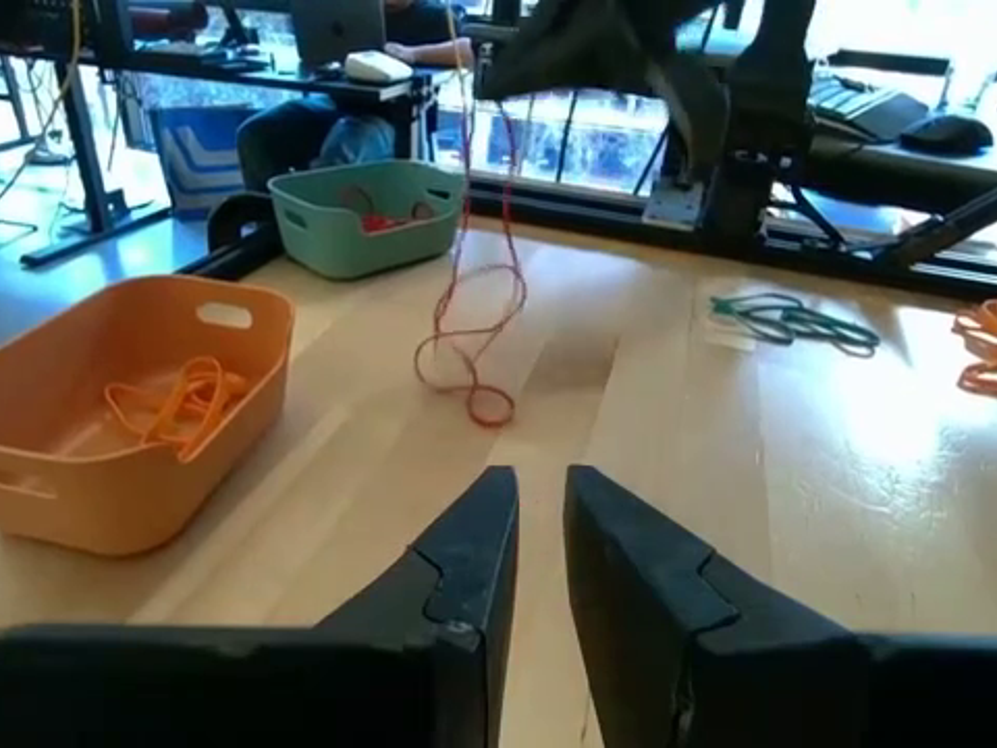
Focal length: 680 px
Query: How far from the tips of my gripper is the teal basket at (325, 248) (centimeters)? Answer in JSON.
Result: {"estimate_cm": 42.7}
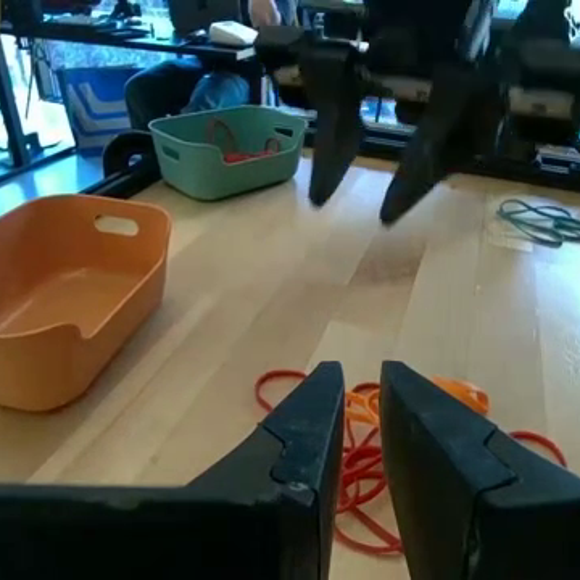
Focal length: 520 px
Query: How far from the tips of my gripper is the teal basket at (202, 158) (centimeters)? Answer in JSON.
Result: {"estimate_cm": 41.7}
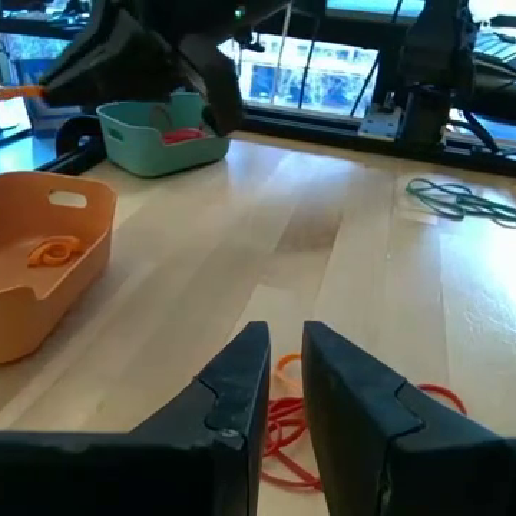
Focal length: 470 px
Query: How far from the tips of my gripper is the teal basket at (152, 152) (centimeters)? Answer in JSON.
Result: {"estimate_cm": 41.8}
